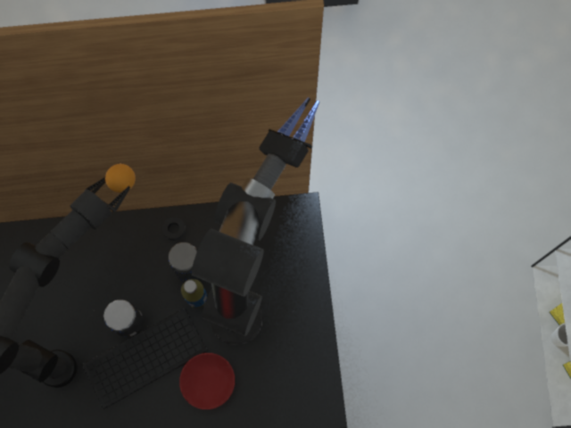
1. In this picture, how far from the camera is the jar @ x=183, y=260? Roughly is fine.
180cm
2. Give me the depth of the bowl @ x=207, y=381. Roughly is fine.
185cm
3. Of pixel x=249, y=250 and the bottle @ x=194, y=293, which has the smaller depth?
pixel x=249, y=250
